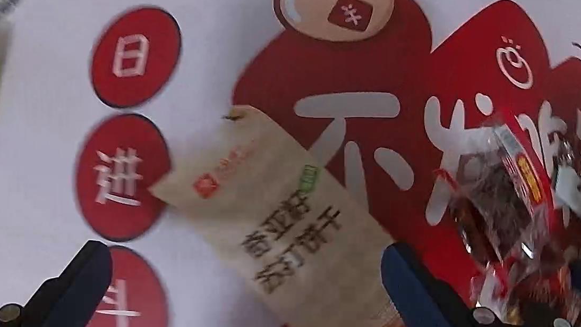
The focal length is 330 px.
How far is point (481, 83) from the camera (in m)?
0.143
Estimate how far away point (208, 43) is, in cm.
15.6
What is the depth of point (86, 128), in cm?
15.2
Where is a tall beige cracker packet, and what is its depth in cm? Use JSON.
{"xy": [255, 194], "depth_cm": 13.9}
